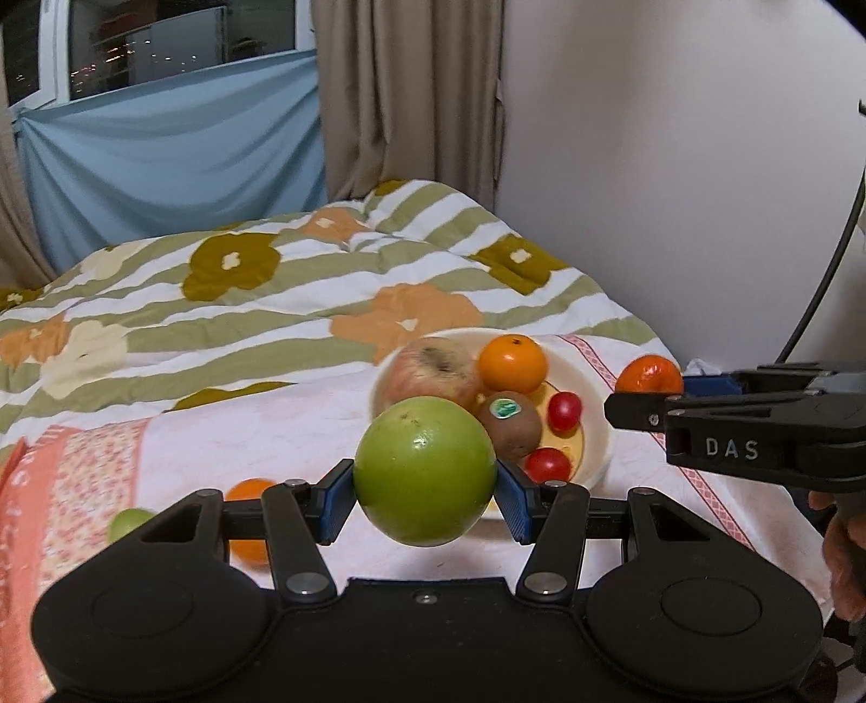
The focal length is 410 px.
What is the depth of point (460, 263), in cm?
86.7
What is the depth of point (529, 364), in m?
0.329
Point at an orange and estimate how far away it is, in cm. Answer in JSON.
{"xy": [512, 362], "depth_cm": 32.7}
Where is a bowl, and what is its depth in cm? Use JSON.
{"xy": [572, 374], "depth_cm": 35.0}
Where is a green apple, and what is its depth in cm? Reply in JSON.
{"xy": [425, 459], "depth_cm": 12.1}
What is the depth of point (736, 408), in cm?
10.8
